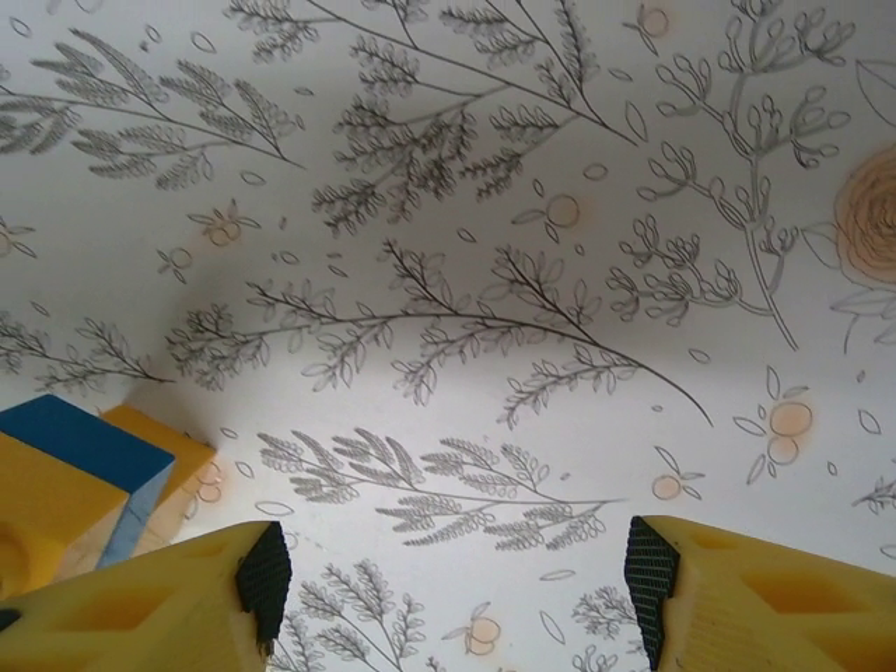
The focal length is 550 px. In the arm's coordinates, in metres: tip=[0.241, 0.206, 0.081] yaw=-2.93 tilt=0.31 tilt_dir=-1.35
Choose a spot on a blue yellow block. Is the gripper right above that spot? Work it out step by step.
Blue yellow block: at (70, 462)
Where the gripper would land: (456, 424)
Gap right in the picture ≈ -0.082 m
Gap up in the picture ≈ 0.006 m (as if seen from straight overhead; perspective puts the point's pixel below the landing spot)
Picture right, in the arm's axes = (cos(yaw), sin(yaw)) = (cos(-2.93), sin(-2.93)) = (-0.978, -0.210)
Picture up, in the arm's axes = (-sin(yaw), cos(yaw)) = (0.210, -0.978)
Move = gap right * picture right + gap up * picture up = -0.082 * (-0.978, -0.210) + 0.006 * (0.210, -0.978) = (0.081, 0.011) m
Target = tip + move = (0.241, 0.206) + (0.081, 0.011) = (0.322, 0.217) m
Length of the move = sqrt(0.081^2 + 0.011^2) = 0.082 m
Lined up (within 0.02 m)? 0.082 >= 0.02, so no
